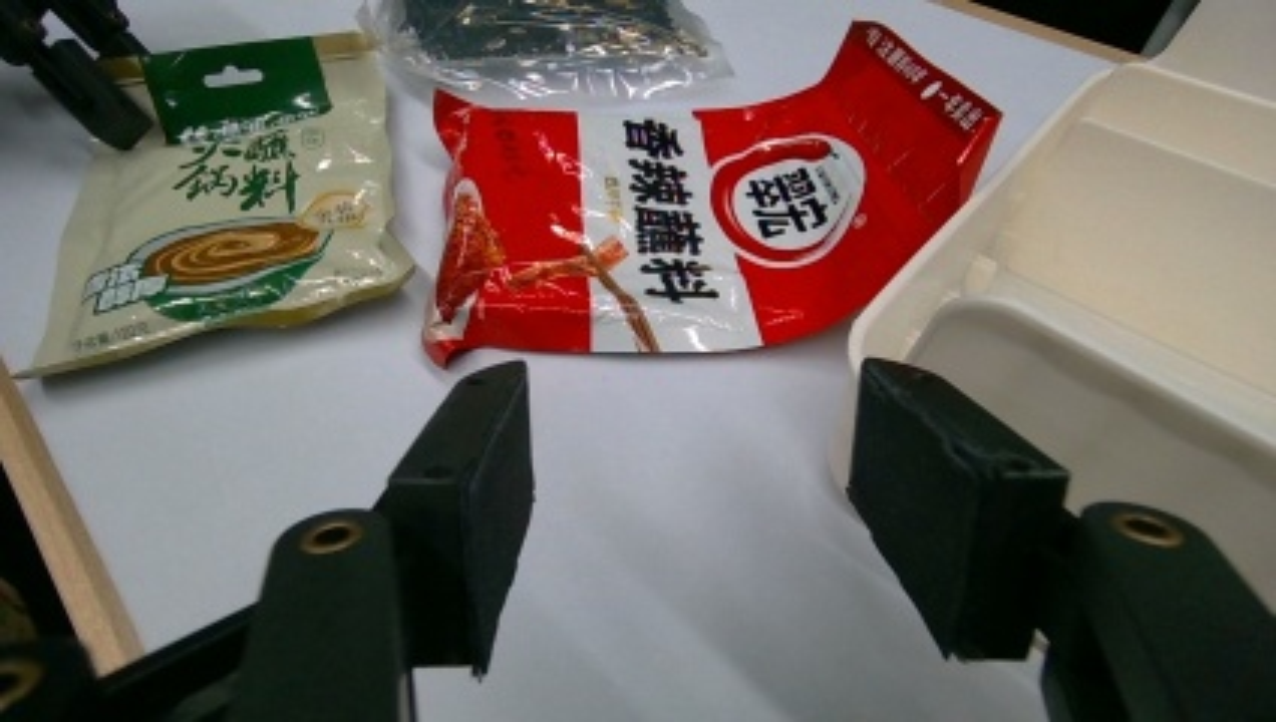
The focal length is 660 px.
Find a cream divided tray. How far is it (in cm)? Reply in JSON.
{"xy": [1081, 299], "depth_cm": 23.3}
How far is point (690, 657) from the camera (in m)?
0.16
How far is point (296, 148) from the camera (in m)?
0.29
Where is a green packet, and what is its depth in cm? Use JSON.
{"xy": [227, 233], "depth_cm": 25.0}
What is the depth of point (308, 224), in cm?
25.5
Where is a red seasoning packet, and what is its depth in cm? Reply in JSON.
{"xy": [696, 233], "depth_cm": 26.1}
